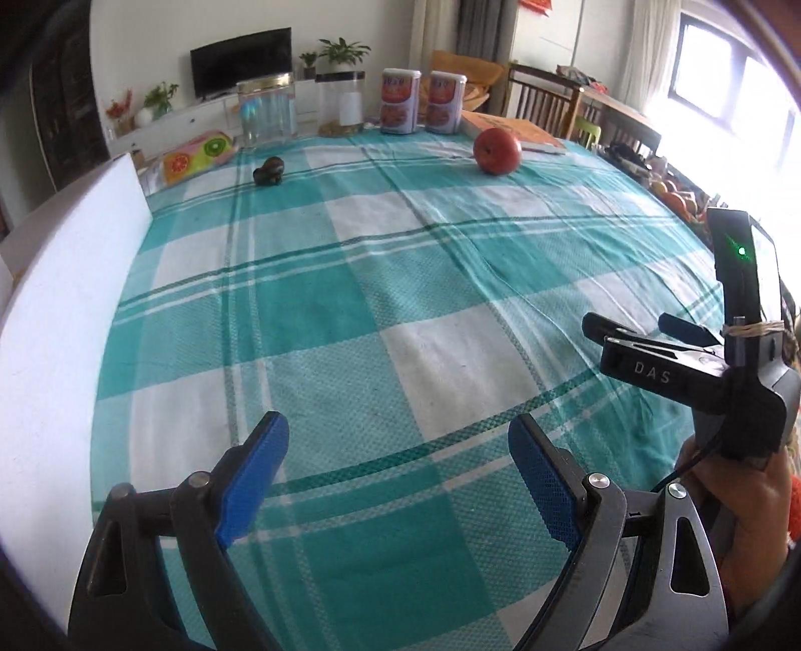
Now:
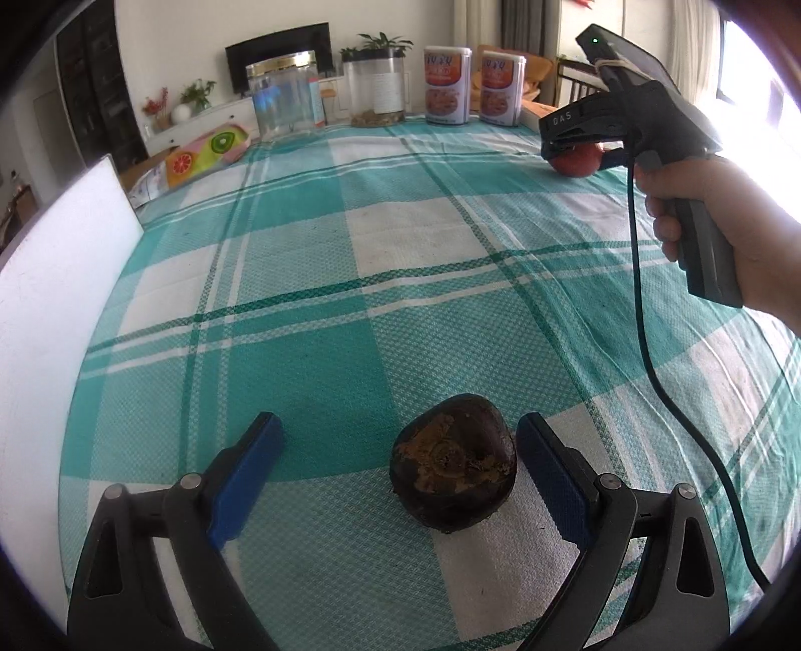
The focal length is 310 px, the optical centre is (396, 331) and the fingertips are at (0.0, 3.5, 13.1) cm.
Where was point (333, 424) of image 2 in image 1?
[332, 316]
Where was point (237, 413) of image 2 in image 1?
[267, 318]
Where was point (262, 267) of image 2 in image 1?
[269, 237]
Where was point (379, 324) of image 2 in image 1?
[354, 265]
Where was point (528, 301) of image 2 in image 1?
[448, 251]
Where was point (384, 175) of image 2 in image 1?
[349, 176]
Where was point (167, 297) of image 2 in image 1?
[194, 260]
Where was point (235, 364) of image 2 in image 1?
[260, 292]
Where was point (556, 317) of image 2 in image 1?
[467, 259]
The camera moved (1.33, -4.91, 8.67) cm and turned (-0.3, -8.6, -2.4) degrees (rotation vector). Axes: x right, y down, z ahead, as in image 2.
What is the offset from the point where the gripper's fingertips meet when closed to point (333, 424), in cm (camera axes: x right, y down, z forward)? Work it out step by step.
In image 1: (332, 316)
Lens distortion: small
Corrected for the turn = (332, 316) rotated by (0.3, 8.6, 2.4) degrees = (380, 313)
Disparity in y = 313 - 424 = -111 px
Pixels from centre = 313 - 331 = -18 px
Depth = (focal length × move down - pixels from centre × move ahead) / disparity = (310 × (-4.91) - (-18) × 8.67) / (-111) = (-1522.1 - (-156.06)) / (-111) = -1366.04 / (-111) = 12.3 cm
Right of the camera ≈ -2.6 cm
Down from the camera ≈ 3.9 cm
Offset = (right, down, depth) - fingertips = (-2.6, 3.9, 12.3) - (0.0, 3.5, 13.1) = (-2.6, 0.4, -0.8) cm
Is that point where the fingertips would close? maybe
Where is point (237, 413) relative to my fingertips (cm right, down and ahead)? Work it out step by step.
In image 1: (267, 318)
Lens distortion: too large to triangulate
Depth by eye ≈ 12.0 cm
Right of the camera ≈ -7.0 cm
Down from the camera ≈ 3.6 cm
Offset = (right, down, depth) - fingertips = (-7.0, 3.6, 12.0) - (0.0, 3.5, 13.1) = (-7.0, 0.1, -1.1) cm
Is that point where the fingertips would close? no
